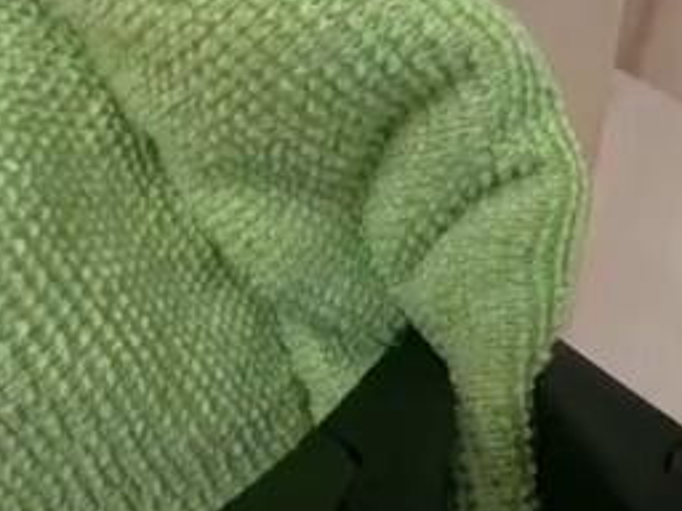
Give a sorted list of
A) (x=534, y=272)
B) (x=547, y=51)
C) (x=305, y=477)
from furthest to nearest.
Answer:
(x=547, y=51) → (x=534, y=272) → (x=305, y=477)

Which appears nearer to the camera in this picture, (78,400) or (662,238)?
(78,400)

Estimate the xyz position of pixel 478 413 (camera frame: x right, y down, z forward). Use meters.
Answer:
(0.014, 0.016, 0.086)

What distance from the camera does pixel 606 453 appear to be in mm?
70

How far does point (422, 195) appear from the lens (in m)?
0.093

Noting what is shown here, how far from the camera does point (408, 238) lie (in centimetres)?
9.4

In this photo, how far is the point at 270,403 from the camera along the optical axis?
108 mm

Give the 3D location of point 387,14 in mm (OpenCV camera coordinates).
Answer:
(5, -26, 90)

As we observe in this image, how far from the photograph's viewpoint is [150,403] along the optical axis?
10.1 cm

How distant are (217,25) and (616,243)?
88 millimetres

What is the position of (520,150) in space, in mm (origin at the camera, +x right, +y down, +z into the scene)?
(19, -11, 91)

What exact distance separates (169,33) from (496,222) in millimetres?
39

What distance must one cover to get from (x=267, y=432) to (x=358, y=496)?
0.146 feet

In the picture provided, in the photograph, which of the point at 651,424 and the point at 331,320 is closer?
the point at 651,424

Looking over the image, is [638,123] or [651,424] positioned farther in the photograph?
[638,123]

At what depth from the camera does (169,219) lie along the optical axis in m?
0.101

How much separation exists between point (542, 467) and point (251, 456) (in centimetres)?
4.0

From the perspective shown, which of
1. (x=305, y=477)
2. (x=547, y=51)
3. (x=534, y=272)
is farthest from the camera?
(x=547, y=51)

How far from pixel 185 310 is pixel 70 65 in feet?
0.098

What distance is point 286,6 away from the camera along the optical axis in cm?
8.9

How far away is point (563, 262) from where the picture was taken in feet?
0.295

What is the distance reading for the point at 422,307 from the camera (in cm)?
9.3
